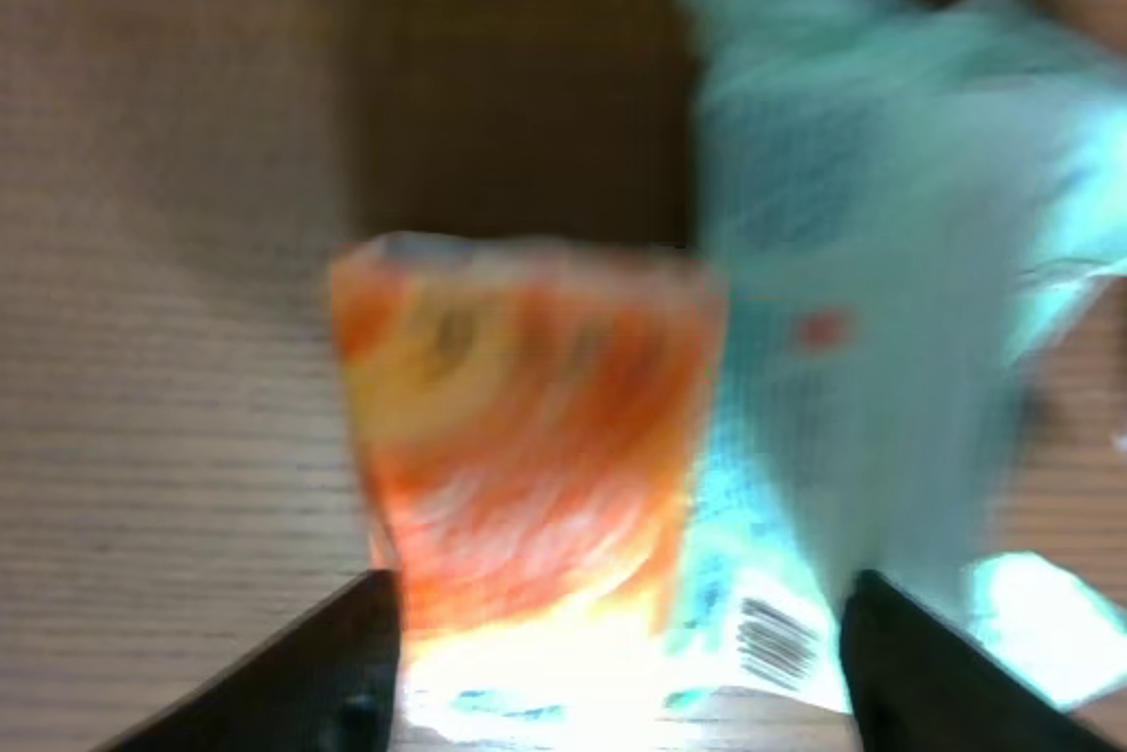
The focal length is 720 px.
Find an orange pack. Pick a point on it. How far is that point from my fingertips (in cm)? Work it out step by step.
Where the fingertips would meet: at (612, 610), depth ≈ 9.5 cm
Orange pack: at (532, 346), depth ≈ 8.8 cm
Ahead = object depth − fingertip depth = 8.8 − 9.5 = -0.7 cm
Right of the fingertips ≈ -1.0 cm
Down from the fingertips ≈ -3.5 cm
Total distance = √(ahead² + right² + down²) = √((-0.7)² + (-1.0)² + (-3.5)²) = 3.7 cm
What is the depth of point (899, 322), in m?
0.089
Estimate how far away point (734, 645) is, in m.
0.110
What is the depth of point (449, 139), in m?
0.111
